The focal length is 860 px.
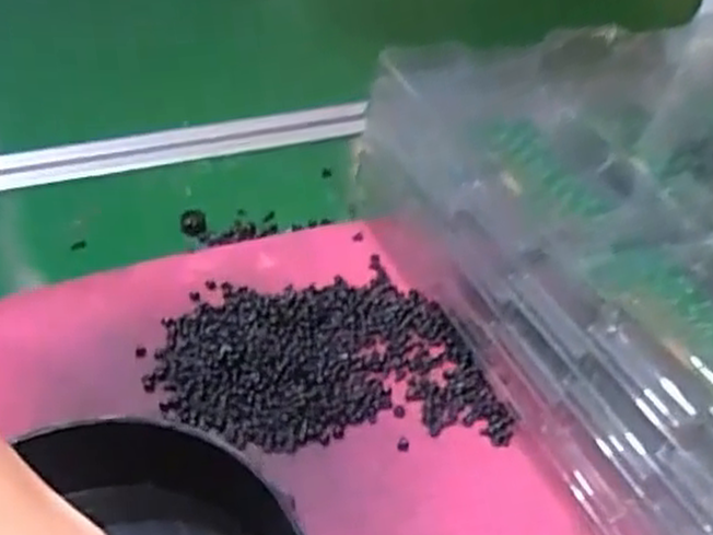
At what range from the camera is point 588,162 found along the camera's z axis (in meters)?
0.439

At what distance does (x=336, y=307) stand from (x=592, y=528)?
158 millimetres

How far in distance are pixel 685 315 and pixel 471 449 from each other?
0.102 metres

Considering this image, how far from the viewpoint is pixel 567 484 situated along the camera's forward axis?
14.14 inches

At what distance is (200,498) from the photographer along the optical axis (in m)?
0.315

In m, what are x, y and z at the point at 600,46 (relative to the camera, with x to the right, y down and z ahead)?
(0.132, -0.120, 0.493)

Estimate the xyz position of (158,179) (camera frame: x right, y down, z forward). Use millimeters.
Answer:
(-125, -54, 534)

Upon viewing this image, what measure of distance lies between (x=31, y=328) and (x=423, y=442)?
0.194 meters

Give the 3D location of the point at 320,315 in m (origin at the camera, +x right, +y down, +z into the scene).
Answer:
(-0.018, 0.024, 0.423)

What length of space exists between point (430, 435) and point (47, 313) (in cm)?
19.4

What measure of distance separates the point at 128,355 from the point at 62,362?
0.031 metres

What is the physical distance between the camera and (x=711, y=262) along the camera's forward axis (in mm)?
385

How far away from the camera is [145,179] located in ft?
1.760

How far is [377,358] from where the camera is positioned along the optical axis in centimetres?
41.0

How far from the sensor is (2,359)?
0.393m

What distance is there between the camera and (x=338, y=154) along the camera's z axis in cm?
57.7

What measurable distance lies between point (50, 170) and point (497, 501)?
1.160ft

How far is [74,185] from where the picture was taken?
0.530 meters
